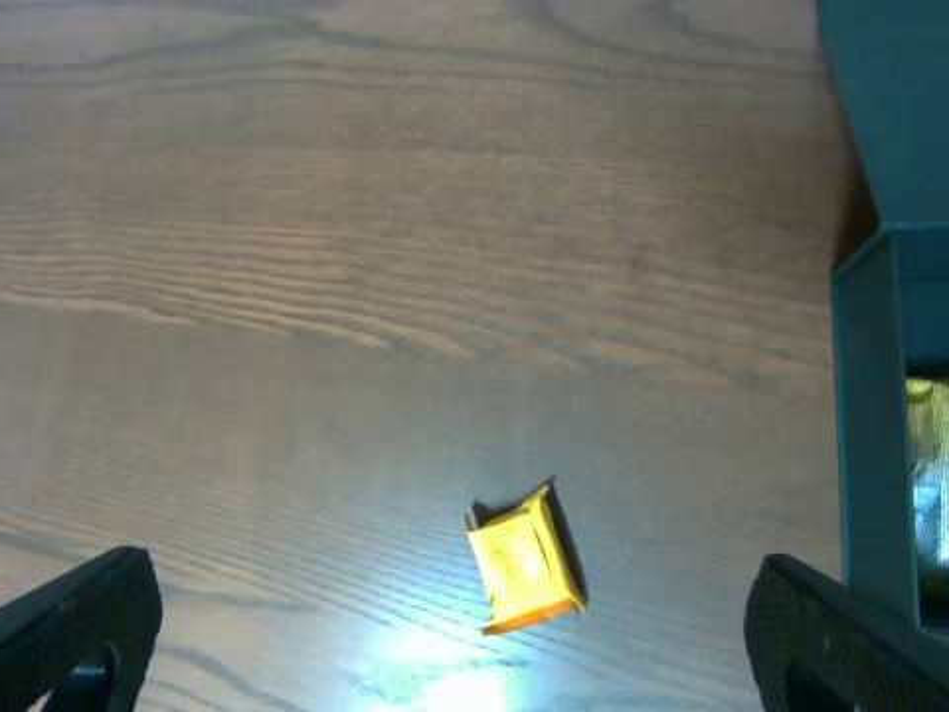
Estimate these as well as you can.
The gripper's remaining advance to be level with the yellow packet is 20.5 centimeters.
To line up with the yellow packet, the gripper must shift right.
